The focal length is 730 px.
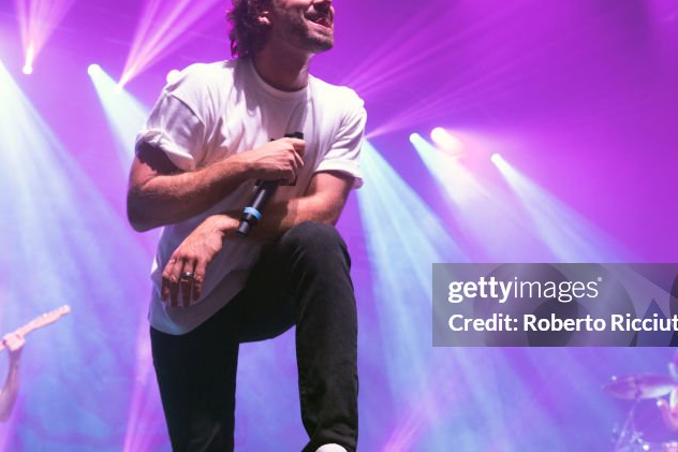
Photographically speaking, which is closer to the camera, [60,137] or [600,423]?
[60,137]

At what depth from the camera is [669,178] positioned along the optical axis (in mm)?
6745

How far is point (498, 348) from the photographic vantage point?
7282 millimetres

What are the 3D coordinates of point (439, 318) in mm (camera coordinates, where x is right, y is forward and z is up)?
(885, 6546, -810)

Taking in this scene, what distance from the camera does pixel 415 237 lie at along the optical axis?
7301mm

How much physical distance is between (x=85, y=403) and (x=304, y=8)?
4.75m

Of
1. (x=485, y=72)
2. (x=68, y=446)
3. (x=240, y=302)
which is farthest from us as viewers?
(x=485, y=72)

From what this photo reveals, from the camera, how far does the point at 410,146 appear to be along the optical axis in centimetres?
729

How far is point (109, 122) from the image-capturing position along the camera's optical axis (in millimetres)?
6199

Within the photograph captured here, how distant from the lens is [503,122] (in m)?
7.15

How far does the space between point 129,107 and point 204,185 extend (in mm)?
5103

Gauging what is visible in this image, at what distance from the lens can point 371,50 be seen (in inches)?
261

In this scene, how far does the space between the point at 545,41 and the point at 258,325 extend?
5.65 meters

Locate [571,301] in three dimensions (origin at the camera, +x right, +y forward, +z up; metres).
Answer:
(1.79, 5.72, -0.57)

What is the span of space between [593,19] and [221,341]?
5963 mm

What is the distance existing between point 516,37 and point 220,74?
5334 mm

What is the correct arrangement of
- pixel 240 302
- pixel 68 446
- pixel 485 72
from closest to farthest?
pixel 240 302, pixel 68 446, pixel 485 72

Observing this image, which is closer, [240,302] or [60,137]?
[240,302]

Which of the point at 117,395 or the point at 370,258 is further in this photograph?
the point at 370,258

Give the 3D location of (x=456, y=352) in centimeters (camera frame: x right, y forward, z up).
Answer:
(112, 707, -120)

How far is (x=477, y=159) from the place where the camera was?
24.2ft

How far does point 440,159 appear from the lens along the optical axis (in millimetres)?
7435

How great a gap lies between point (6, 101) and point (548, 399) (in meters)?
5.62
